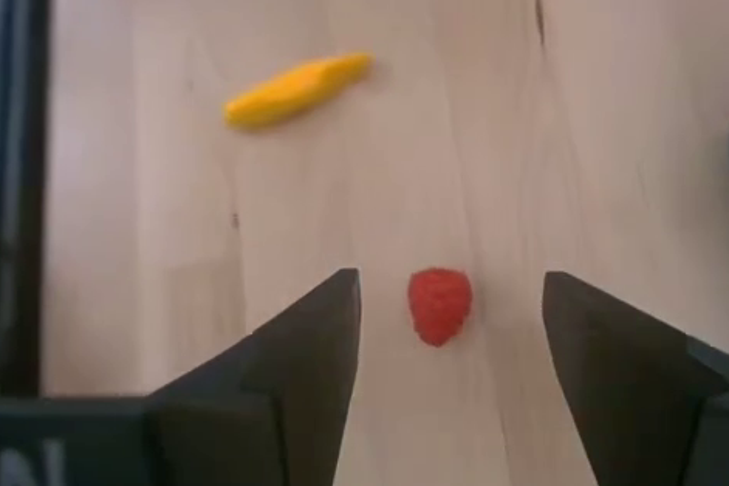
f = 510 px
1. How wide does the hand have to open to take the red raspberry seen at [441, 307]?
About 2.2 centimeters across.
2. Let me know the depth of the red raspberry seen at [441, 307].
Maybe 17.9 centimeters.
